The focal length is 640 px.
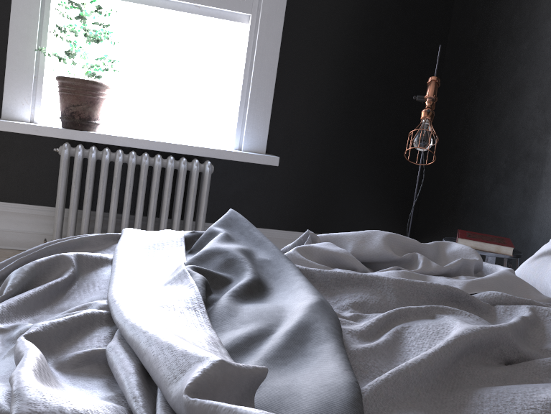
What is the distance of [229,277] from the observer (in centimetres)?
169

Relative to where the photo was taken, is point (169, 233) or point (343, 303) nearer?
point (343, 303)

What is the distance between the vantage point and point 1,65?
14.4 ft

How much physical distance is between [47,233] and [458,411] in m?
3.96

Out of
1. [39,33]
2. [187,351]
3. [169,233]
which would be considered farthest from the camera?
[39,33]

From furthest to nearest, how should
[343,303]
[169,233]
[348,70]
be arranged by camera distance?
[348,70] > [169,233] > [343,303]

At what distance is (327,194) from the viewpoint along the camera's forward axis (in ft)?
16.7

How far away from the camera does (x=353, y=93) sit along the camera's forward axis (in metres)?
5.00

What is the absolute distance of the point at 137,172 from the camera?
15.5 feet

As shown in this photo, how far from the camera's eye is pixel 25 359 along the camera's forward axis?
0.98 m

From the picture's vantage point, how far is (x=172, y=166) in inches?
173

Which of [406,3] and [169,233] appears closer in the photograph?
[169,233]

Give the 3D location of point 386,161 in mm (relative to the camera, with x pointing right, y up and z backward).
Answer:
(898, 370, -5147)

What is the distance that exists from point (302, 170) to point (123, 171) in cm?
136

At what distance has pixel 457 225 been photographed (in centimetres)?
466

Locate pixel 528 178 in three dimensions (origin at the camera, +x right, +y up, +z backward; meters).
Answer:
(1.56, 0.18, -3.91)

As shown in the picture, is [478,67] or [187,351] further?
[478,67]

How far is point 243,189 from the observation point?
492 cm

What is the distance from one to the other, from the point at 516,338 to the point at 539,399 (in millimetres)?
368

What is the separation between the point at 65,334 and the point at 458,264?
1396 mm

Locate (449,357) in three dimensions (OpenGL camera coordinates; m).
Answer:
(0.36, -0.32, -1.33)

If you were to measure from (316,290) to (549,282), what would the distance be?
124 centimetres

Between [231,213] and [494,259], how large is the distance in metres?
1.54
